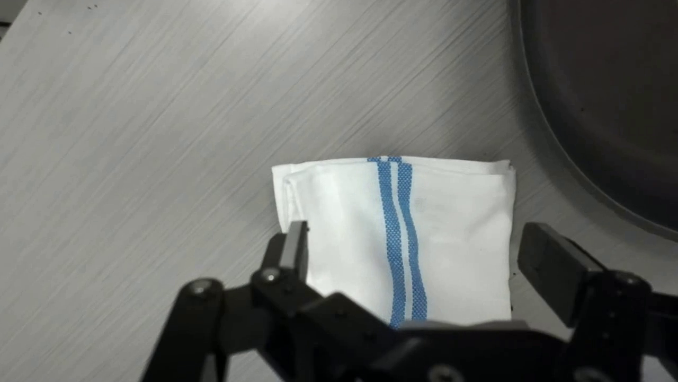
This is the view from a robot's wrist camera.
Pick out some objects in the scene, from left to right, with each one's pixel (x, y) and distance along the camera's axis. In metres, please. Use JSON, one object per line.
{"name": "white folded cloth", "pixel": [407, 238], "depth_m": 0.258}
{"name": "black pan", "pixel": [603, 74], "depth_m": 0.241}

